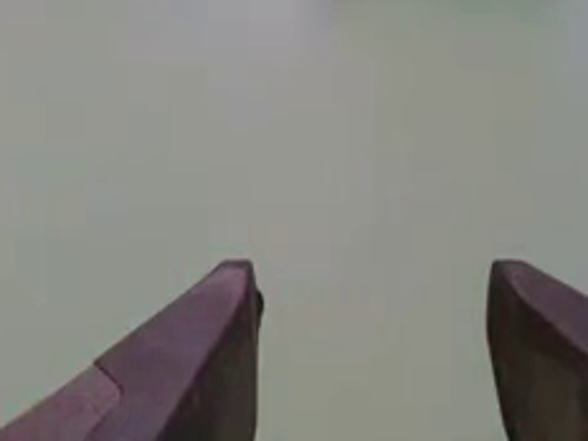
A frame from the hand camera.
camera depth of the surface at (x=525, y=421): 9 cm.
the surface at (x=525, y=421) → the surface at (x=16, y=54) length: 34 cm.
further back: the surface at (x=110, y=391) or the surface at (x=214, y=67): The surface at (x=214, y=67).
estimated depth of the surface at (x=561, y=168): 30 cm.
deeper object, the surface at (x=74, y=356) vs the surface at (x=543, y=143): The surface at (x=543, y=143).
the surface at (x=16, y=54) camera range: 38 cm.
